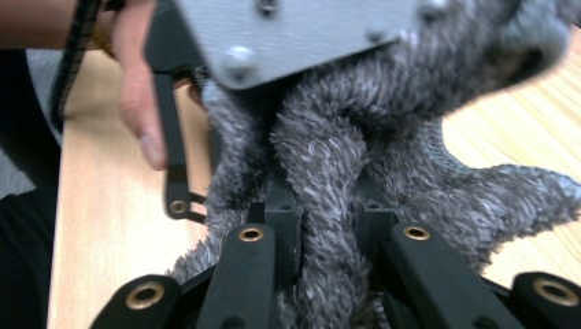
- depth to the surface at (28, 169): 413 millimeters.
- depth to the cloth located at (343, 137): 84 millimeters.
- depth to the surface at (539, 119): 282 millimeters.
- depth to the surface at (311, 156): 83 millimeters.
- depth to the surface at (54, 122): 246 millimeters.
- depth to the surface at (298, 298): 78 millimeters.
